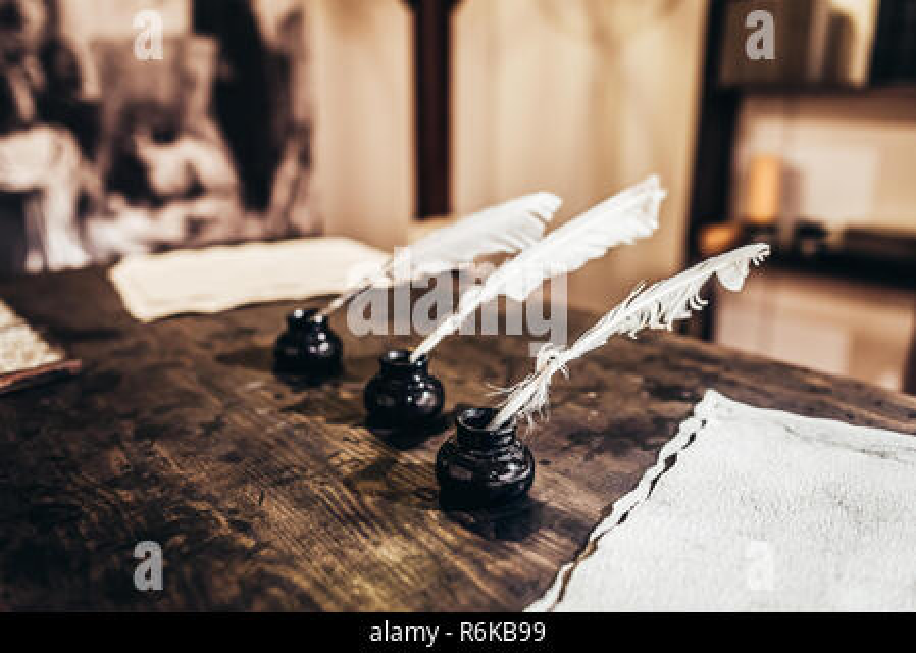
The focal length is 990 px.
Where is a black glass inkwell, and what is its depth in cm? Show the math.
Location: (482, 462)
Opposite edges: (458, 507), (511, 421)
Size in the image = √((511 - 458)² + (507 - 421)²) = 101 px
Actual size ≈ 5.6 cm
Depth = focal length · actual size / size in the image = 990 · 5.6 / 101 = 54.9 cm
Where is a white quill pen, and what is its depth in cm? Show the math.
Location: (631, 323)
Opposite edges: (488, 427), (768, 245)
Size in the image = √((768 - 488)² + (427 - 245)²) = 334 px
Actual size ≈ 19.8 cm
Depth = focal length · actual size / size in the image = 990 · 19.8 / 334 = 58.7 cm
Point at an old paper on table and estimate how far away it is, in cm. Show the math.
Location: (239, 274)
Opposite edges: (117, 288), (386, 256)
Size in the image = √((386 - 117)² + (288 - 256)²) = 271 px
Actual size ≈ 30.6 cm
Depth = focal length · actual size / size in the image = 990 · 30.6 / 271 = 111.8 cm
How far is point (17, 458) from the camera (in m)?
0.623
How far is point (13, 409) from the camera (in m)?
0.697
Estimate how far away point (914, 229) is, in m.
1.461
